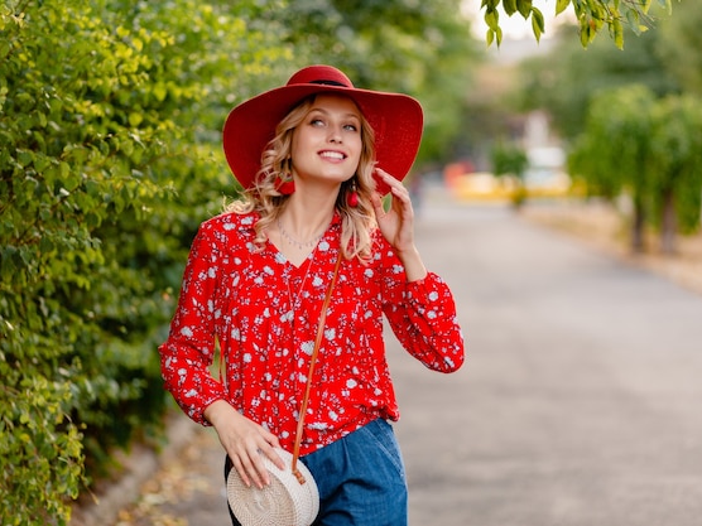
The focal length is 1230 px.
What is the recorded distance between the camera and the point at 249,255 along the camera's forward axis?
291 centimetres

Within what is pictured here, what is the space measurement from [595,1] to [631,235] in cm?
2061

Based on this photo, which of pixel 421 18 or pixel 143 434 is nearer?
pixel 143 434

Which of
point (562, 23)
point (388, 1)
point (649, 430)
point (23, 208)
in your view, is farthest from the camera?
point (562, 23)

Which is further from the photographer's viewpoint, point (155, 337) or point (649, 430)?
point (649, 430)

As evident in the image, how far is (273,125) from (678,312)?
1168 centimetres

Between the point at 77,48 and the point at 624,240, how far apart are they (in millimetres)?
23406

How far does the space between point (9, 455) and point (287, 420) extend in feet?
3.52

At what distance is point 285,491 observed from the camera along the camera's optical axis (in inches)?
105

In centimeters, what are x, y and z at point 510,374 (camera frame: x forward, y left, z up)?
(1016, -133, -92)

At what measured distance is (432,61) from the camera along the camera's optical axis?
29.0 meters

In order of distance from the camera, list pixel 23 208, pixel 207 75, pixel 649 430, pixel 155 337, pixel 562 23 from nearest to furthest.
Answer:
1. pixel 23 208
2. pixel 207 75
3. pixel 155 337
4. pixel 649 430
5. pixel 562 23

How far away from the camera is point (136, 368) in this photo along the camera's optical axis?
620 cm

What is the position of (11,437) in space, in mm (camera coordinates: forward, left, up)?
(3369, 930, -478)

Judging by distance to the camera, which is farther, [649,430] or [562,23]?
[562,23]

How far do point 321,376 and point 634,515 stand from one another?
3.48 meters

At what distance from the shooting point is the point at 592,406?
863 centimetres

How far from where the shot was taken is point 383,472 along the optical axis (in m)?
2.86

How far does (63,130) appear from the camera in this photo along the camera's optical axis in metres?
3.77

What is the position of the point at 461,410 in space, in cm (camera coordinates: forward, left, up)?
(867, -78, -105)

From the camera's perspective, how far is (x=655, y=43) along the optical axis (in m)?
33.1

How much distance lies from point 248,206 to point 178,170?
2.02m

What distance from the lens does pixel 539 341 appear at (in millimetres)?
11970
